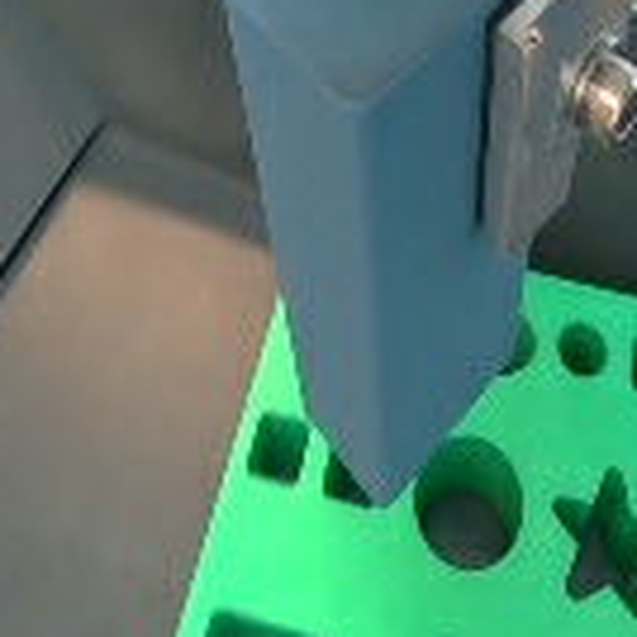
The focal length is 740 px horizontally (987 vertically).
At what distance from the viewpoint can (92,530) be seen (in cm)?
42.4

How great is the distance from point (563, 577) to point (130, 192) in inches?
13.48

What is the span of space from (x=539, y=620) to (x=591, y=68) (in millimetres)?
258

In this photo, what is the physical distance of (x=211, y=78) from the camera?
1.583ft

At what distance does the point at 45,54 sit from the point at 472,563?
37.8 cm

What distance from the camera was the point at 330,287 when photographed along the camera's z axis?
0.470 feet

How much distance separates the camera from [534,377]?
379 mm

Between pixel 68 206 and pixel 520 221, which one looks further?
pixel 68 206

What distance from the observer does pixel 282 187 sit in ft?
0.45

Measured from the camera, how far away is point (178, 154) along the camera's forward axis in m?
0.53

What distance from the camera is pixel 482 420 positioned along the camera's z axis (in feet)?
1.22

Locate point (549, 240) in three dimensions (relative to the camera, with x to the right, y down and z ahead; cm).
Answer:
(13.6, -3.5, 42.3)

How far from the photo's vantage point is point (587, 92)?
0.11 meters

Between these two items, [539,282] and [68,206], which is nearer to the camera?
[539,282]

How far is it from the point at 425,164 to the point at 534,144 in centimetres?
1.9

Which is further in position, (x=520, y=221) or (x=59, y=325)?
(x=59, y=325)

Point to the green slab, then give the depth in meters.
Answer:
(259, 572), 0.351 meters

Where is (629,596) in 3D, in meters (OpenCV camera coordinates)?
(0.153, 0.103, 0.351)
